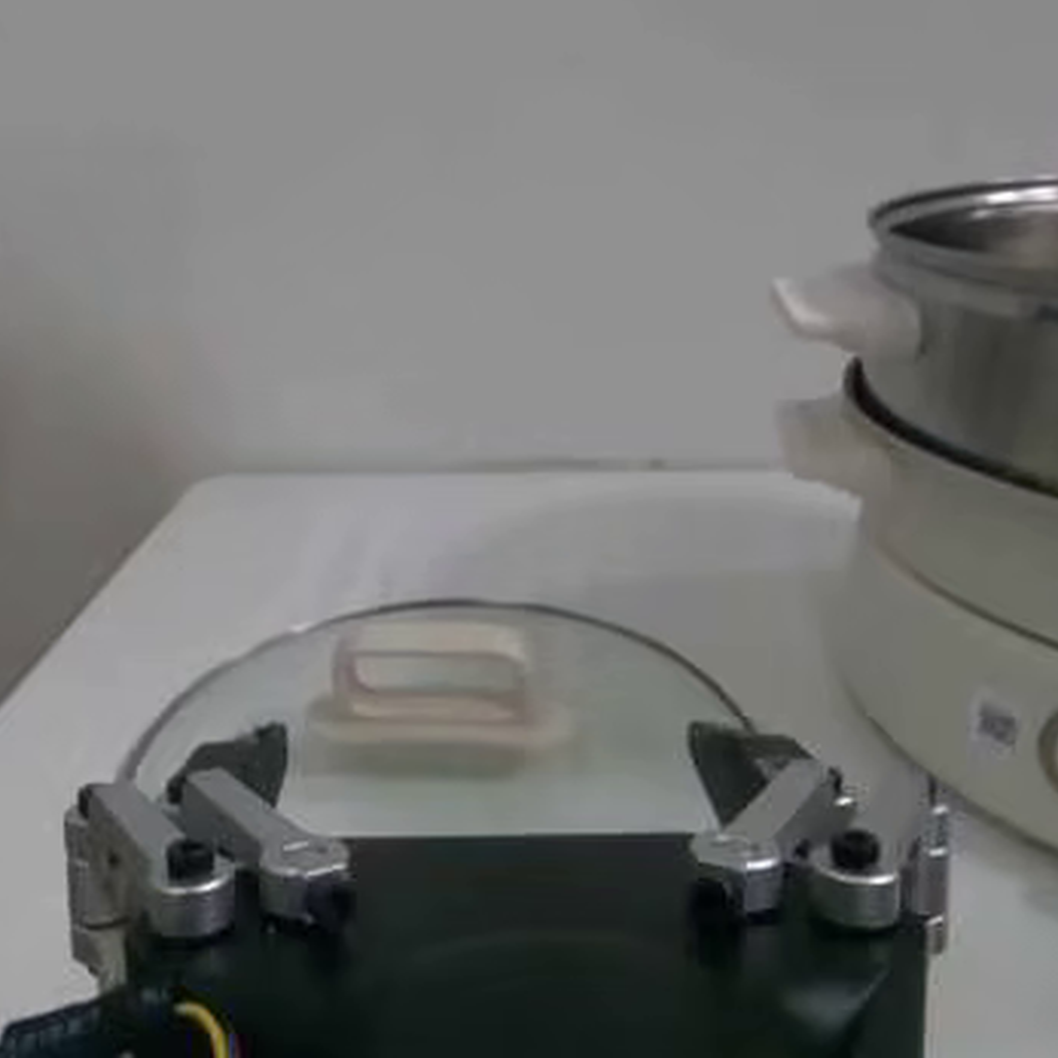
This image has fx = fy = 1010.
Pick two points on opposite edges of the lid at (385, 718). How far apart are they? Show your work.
Physical size ≈ 28.2 cm
Opposite edges: (163, 718), (742, 718)
Size in the image = 742 - 163 = 579 px
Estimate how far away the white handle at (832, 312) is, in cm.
36.9
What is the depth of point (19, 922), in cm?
38.5
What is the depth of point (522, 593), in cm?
59.4
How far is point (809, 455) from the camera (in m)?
0.431
